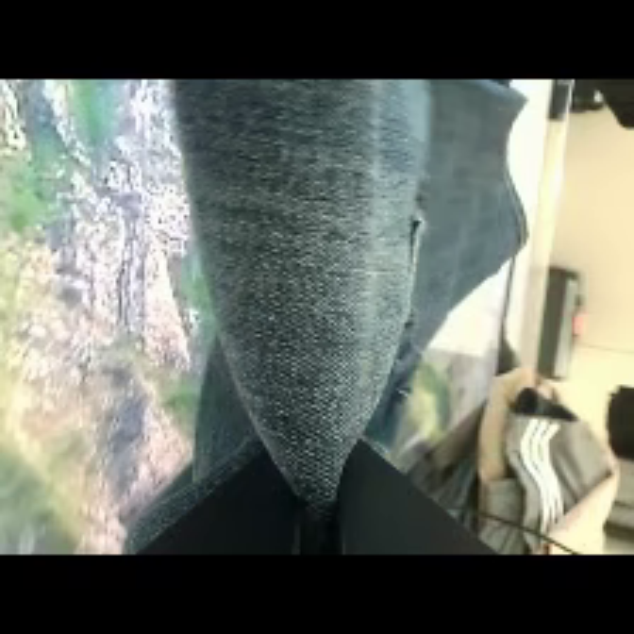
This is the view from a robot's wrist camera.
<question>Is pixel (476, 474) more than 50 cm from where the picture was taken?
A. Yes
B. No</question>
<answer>A.</answer>
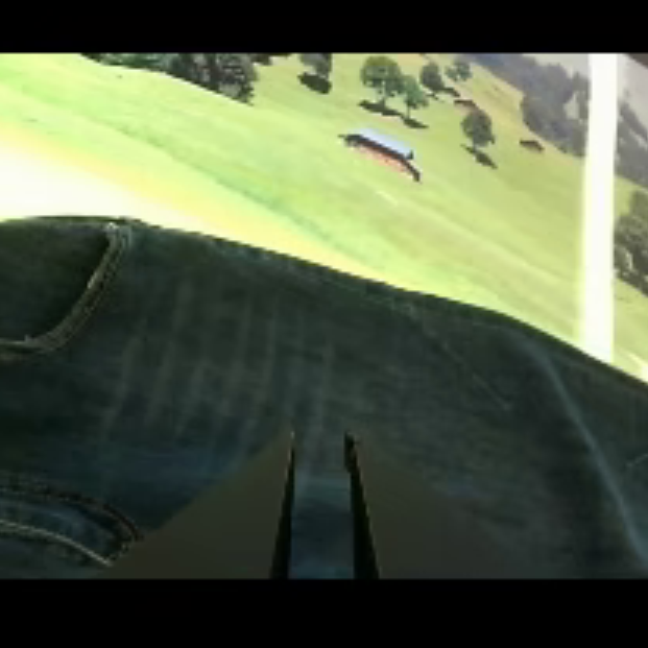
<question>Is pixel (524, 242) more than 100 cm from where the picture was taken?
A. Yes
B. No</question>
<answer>B.</answer>
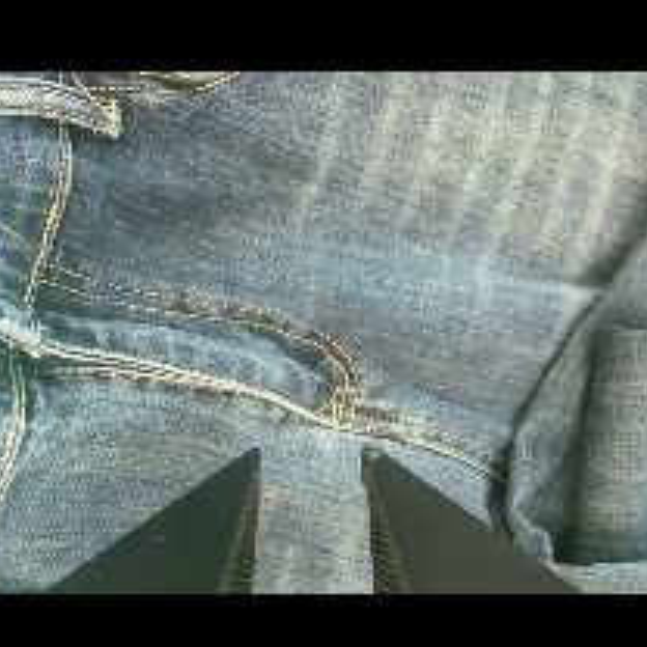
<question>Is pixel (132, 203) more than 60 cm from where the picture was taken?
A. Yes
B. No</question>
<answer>B.</answer>
